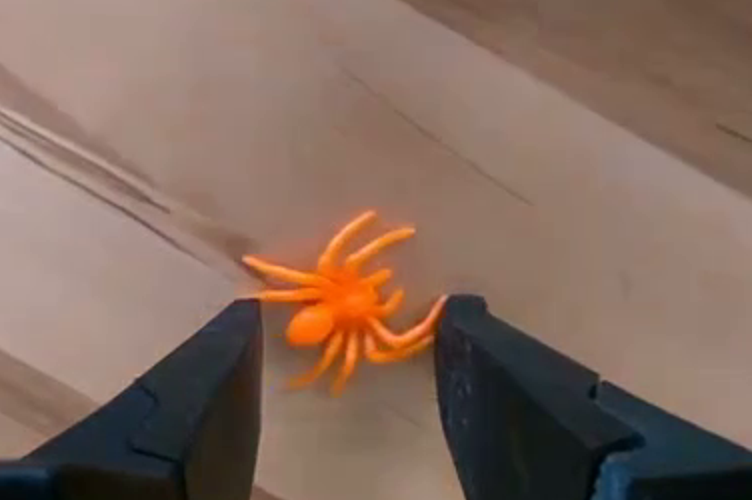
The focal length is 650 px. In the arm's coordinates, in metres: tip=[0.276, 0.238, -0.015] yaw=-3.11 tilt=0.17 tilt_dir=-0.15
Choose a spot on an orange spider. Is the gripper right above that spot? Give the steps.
Orange spider: at (339, 299)
Spot straight below the gripper: (355, 326)
Gap right in the picture ≈ -0.003 m
Gap up in the picture ≈ 0.006 m
Picture right, in the arm's axes = (cos(yaw), sin(yaw)) = (cos(-3.11), sin(-3.11)) = (-1.000, -0.032)
Picture up, in the arm's axes = (-sin(yaw), cos(yaw)) = (0.032, -1.000)
Move = gap right · picture right + gap up · picture up = -0.003 · (-1.000, -0.032) + 0.006 · (0.032, -1.000) = (0.003, -0.006) m
Goal = tip + move = (0.276, 0.238) + (0.003, -0.006) = (0.279, 0.232) m
Length of the move = √(0.003² + (-0.006)²) = 0.007 m
Lined up (within 0.02 m)? 0.007 < 0.02, so yes
